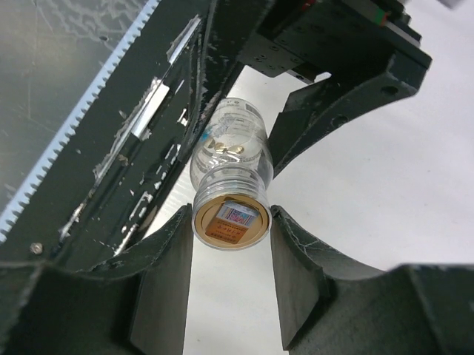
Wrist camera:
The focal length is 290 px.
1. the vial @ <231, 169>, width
4.9 centimetres
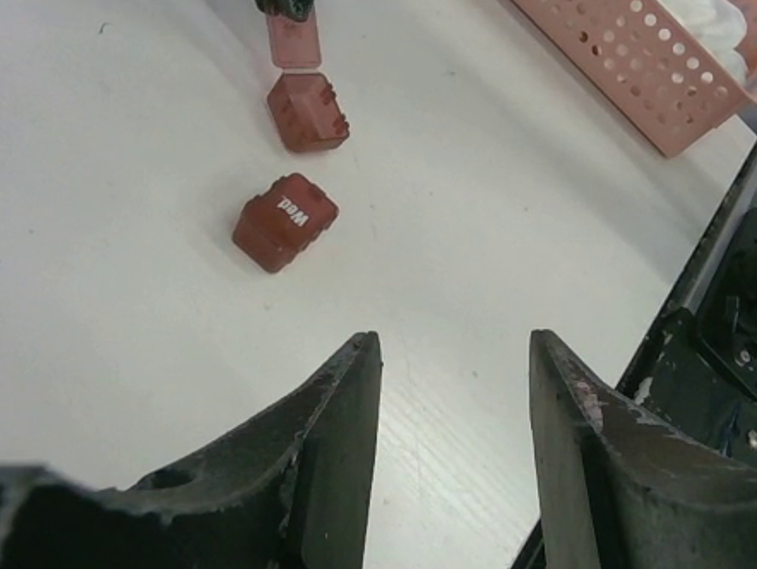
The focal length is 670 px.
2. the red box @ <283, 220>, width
4.1 centimetres
